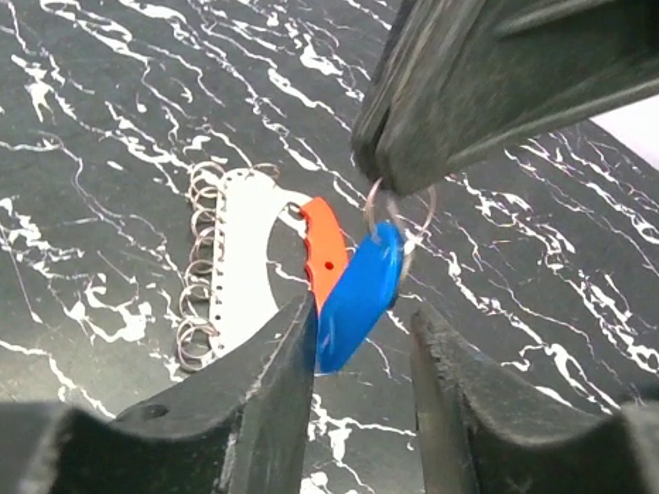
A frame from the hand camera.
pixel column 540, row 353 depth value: 389 millimeters.
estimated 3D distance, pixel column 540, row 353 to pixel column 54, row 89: 388 millimeters.
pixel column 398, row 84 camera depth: 109 millimeters.
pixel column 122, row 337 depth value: 305 millimeters.
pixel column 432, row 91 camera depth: 104 millimeters.
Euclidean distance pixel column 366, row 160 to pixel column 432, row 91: 20 millimeters.
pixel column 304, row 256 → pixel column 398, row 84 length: 270 millimeters.
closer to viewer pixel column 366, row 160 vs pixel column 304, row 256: Pixel column 366, row 160.
